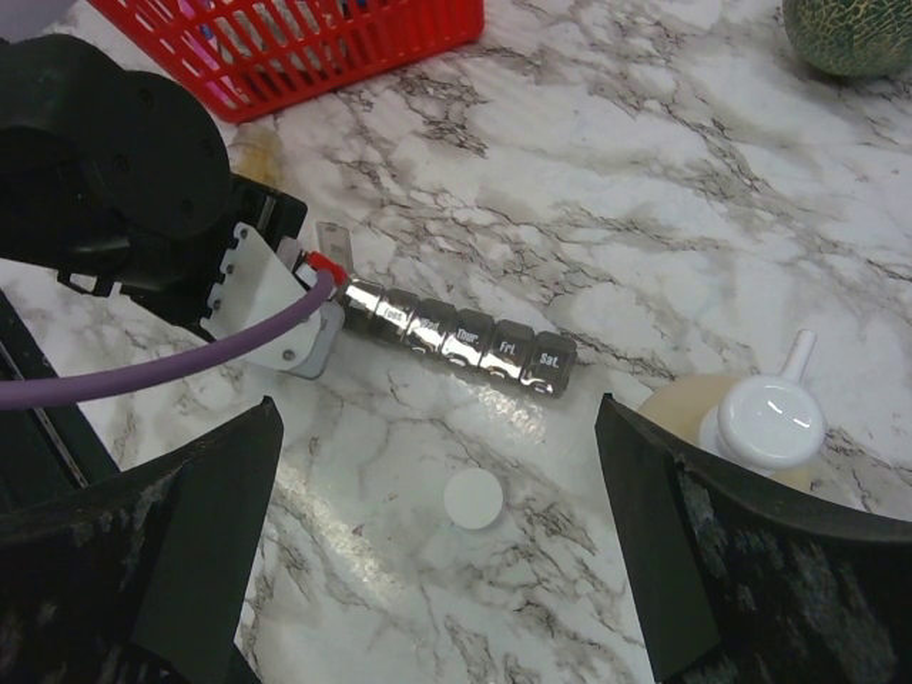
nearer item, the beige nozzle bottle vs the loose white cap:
beige nozzle bottle
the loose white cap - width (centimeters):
3.9
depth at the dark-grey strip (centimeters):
37.9
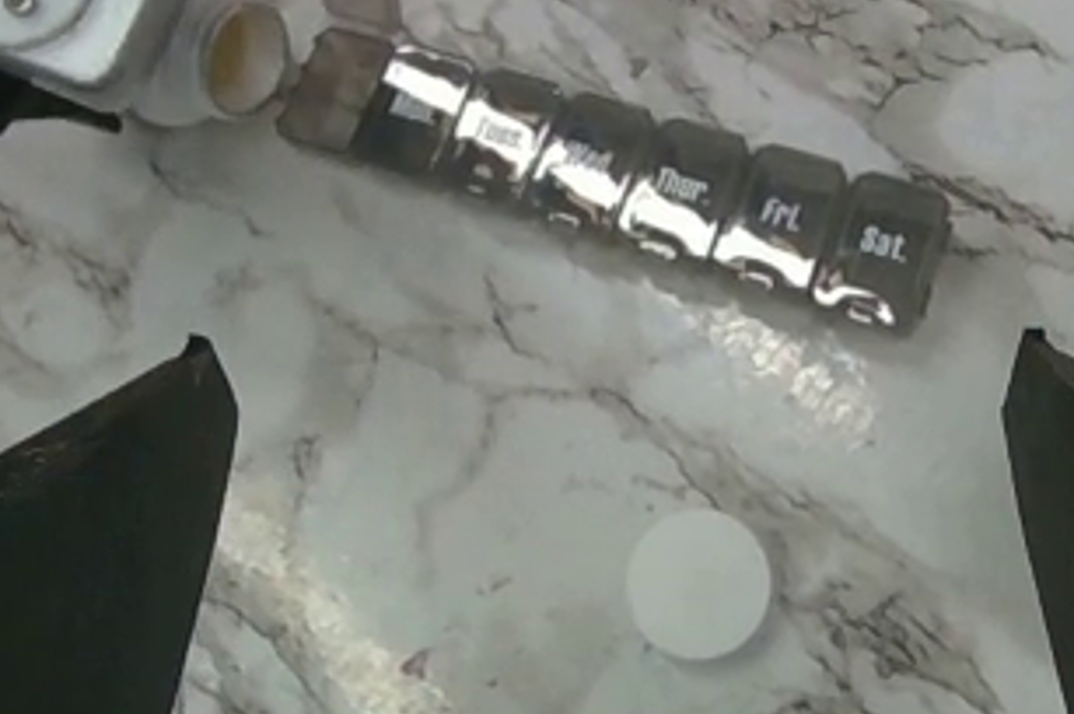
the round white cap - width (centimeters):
4.0
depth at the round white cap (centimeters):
35.4
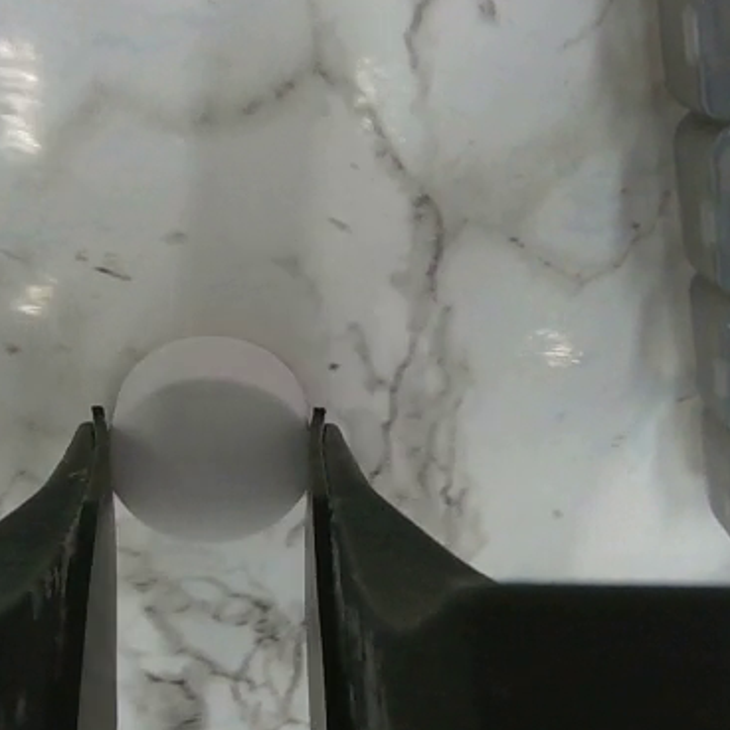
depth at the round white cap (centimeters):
13.9
